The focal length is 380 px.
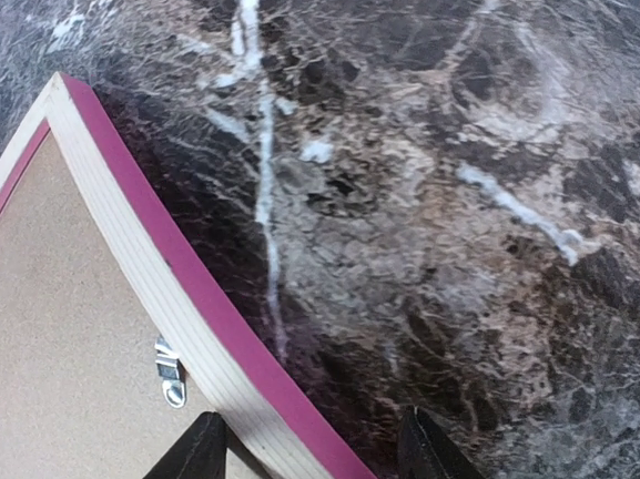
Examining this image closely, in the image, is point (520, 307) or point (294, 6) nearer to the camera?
point (520, 307)

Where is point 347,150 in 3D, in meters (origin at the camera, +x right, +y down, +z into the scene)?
(0.008, -0.025, 0.105)

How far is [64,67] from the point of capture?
141 mm

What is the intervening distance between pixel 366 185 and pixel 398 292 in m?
0.03

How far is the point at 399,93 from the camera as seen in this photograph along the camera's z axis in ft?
0.34

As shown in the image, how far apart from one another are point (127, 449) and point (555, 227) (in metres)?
0.16

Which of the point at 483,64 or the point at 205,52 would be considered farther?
the point at 205,52

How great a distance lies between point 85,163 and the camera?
108 millimetres

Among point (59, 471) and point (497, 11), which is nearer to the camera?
point (497, 11)

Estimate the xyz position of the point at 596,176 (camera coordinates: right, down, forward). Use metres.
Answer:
(0.078, -0.017, 0.087)

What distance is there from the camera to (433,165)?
0.10m

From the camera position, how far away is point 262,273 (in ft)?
0.36

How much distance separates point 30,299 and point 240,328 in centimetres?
10.5

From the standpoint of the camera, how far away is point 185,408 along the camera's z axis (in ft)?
0.35

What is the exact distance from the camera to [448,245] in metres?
0.10

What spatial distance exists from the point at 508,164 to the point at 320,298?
6.4 centimetres

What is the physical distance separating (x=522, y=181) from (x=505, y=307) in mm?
34

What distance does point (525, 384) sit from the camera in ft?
0.29

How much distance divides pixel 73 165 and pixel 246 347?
0.281ft

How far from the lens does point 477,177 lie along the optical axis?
0.315 ft

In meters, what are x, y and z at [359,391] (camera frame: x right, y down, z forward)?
(0.011, 0.043, 0.101)
